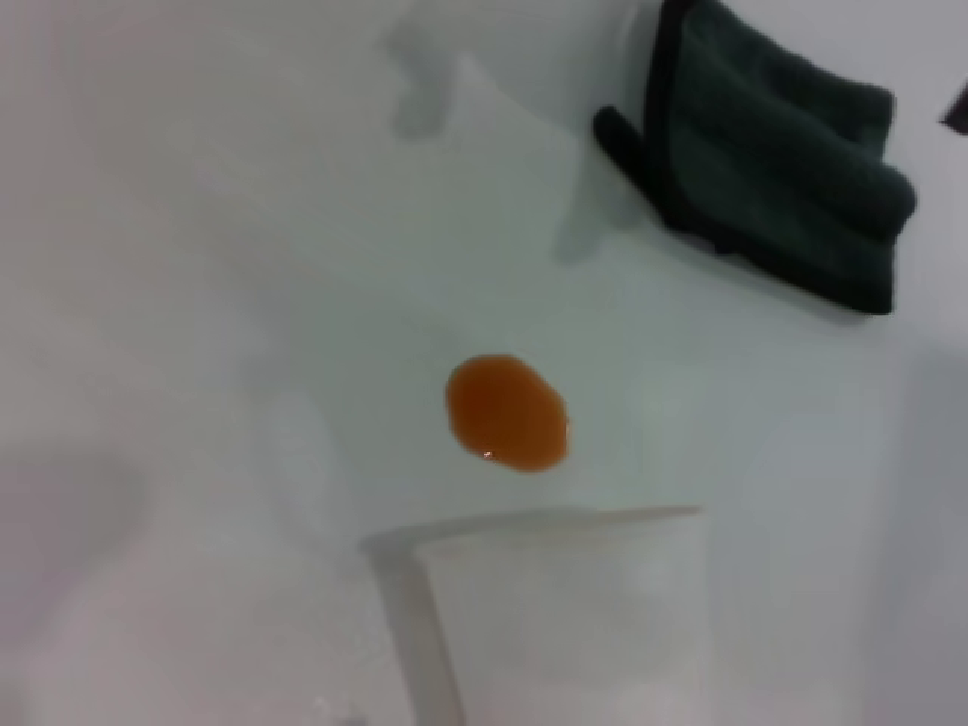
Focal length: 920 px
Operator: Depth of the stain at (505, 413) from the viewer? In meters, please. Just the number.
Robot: 0.281
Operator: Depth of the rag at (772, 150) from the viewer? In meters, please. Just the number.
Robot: 0.326
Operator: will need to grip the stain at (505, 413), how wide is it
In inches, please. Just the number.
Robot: 1.6
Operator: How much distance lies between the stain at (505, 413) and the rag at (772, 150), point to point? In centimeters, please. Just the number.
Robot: 13.9
